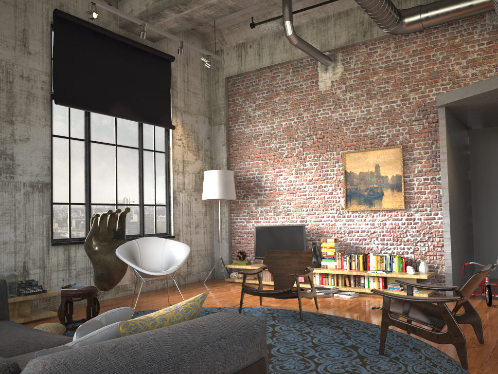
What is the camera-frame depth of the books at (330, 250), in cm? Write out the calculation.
Edge pixels: (321, 250), (338, 250)
Physical size across the view ≈ 31.3 cm
Size in the image = 338 − 321 = 17 px
Focal length ≈ 430 px
Distance from the camera = focal length × physical size ÷ size in the image = 430 × 31.3 ÷ 17 = 791.7 cm
